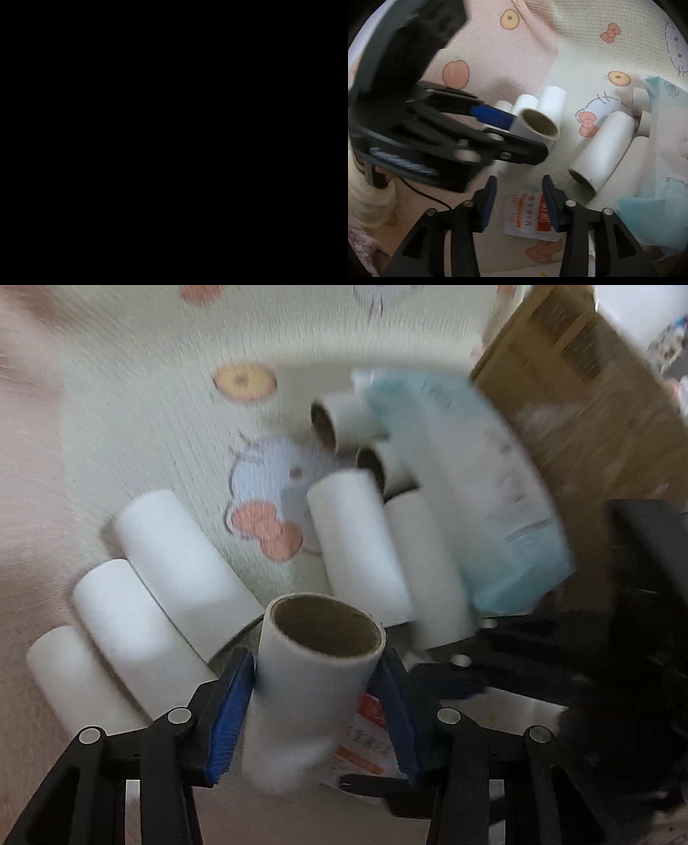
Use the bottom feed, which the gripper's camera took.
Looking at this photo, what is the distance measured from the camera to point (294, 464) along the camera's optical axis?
22.8 cm

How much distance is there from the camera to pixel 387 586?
0.605 ft

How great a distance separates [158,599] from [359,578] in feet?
0.364

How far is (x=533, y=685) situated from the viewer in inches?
3.88

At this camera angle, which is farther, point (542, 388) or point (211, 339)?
point (211, 339)

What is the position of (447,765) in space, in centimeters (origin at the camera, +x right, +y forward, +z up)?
(2.5, 6.2, -4.7)

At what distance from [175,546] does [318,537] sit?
0.086 metres

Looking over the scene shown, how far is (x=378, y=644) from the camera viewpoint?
0.111 metres

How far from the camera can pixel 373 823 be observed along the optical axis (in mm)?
163

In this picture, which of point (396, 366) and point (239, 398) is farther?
point (396, 366)

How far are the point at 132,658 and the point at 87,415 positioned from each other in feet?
0.700

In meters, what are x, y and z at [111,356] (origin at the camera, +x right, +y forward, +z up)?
(-0.201, 0.181, 0.190)

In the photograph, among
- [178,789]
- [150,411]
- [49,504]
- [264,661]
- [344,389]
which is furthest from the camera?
[344,389]

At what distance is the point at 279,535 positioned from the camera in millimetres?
209

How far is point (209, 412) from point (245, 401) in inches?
1.27

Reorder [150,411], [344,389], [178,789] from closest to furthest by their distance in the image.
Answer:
[178,789]
[150,411]
[344,389]

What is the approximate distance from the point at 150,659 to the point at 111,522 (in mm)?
110

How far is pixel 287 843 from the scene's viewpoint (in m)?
0.145

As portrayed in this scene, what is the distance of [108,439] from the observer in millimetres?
190

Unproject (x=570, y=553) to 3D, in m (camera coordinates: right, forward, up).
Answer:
(0.153, 0.177, 0.009)

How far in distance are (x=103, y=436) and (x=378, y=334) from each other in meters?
0.317

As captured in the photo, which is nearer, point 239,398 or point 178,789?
point 178,789

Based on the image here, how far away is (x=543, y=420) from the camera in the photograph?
0.166m
